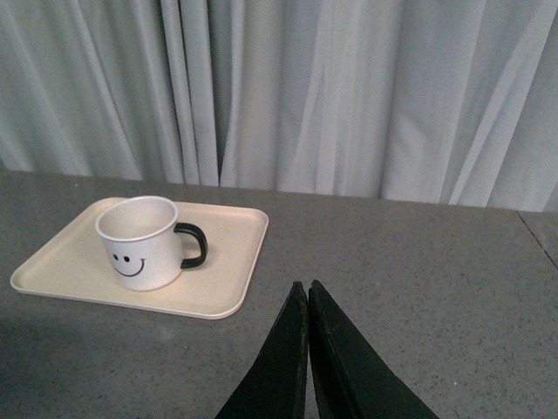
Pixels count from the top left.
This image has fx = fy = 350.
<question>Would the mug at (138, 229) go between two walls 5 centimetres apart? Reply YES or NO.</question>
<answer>NO.</answer>
